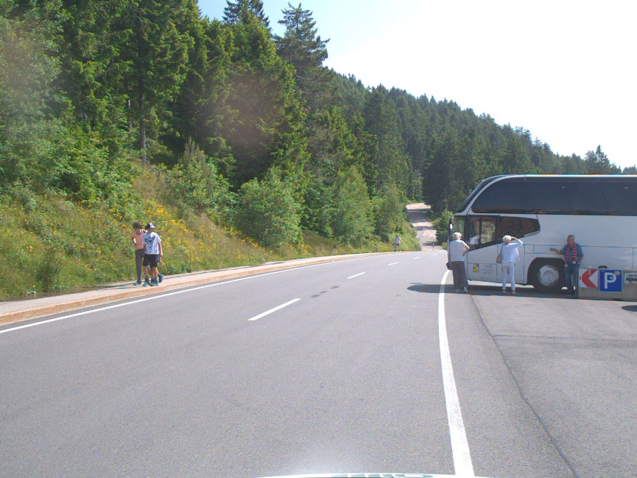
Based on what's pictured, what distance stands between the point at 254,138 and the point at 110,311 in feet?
114

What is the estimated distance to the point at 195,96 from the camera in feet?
142

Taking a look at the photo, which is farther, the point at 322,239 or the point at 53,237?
the point at 322,239

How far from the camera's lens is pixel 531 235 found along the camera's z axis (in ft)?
61.9

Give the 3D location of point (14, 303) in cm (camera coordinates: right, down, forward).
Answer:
(-625, 127, 1356)

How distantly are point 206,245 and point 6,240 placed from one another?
12.5 metres

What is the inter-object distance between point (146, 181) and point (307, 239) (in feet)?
61.8

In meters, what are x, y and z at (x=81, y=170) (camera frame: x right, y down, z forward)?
(-8.22, -2.26, 22.70)

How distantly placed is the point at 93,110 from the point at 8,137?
611cm

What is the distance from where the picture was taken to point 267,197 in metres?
38.1

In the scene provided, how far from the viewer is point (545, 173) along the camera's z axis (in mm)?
19595

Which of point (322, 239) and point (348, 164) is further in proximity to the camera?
point (348, 164)

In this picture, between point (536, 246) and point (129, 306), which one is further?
point (536, 246)

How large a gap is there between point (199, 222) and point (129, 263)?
12.7 meters

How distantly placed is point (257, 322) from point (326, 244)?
42.3 metres

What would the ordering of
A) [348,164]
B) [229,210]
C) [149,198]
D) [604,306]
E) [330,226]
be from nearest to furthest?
[604,306]
[149,198]
[229,210]
[330,226]
[348,164]

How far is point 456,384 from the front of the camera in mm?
6719

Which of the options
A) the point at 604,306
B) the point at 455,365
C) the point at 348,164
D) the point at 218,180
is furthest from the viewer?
the point at 348,164

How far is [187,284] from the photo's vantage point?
737 inches

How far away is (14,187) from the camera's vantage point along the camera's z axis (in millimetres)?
19654

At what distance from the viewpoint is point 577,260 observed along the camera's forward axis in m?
18.1

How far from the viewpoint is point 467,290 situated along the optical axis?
18448 mm

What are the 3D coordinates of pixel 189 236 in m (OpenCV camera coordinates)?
(-5.39, -0.09, 27.12)
